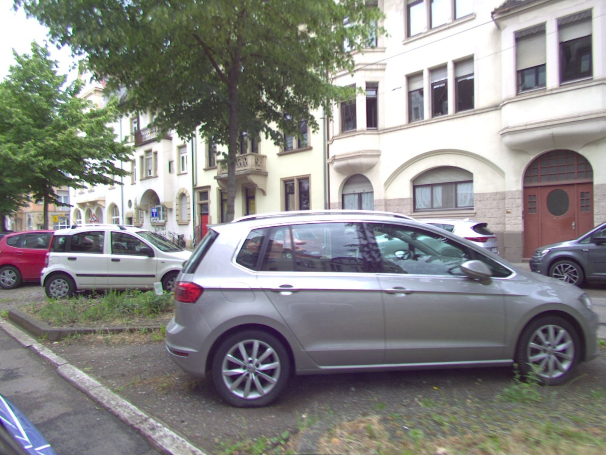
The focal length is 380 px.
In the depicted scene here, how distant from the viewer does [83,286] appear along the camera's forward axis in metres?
7.84

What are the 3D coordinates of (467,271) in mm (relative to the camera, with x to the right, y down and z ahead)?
(1440, 374, 3265)

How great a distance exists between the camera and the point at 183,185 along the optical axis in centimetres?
2787

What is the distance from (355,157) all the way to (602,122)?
869cm

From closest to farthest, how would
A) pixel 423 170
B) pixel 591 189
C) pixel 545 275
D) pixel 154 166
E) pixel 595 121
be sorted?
1. pixel 545 275
2. pixel 595 121
3. pixel 591 189
4. pixel 423 170
5. pixel 154 166

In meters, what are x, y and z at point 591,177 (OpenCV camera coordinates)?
(9.04, -1.53, 11.62)

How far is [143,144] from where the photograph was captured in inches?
1196

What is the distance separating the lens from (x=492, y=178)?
13511mm

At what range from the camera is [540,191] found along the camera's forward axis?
12583mm

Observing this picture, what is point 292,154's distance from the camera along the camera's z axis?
20.4 metres

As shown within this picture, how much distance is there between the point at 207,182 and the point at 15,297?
17700mm

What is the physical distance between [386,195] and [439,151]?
2.88 meters

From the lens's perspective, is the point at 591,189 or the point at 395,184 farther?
the point at 395,184

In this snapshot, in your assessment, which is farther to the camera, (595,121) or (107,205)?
(107,205)

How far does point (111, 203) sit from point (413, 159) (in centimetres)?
3158

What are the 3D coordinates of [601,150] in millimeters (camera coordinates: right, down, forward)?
(9044, -2268, 11242)

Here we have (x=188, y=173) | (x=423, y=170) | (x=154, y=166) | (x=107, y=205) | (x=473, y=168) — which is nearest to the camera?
(x=473, y=168)

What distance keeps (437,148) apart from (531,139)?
11.2 ft

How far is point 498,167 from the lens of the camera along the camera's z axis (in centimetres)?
1331

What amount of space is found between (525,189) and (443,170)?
3143mm

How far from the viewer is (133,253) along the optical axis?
795cm

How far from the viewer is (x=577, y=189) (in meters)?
11.9

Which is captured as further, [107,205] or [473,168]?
[107,205]
